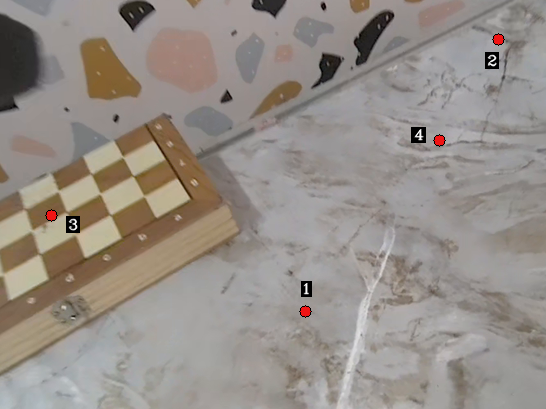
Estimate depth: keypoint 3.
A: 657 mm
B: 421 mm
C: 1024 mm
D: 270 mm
B
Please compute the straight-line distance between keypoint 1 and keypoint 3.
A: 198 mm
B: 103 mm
A
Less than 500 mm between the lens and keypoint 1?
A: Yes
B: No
A
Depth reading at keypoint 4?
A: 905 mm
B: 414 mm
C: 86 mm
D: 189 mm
B
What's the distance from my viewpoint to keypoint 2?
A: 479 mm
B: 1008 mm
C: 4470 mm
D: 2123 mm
A
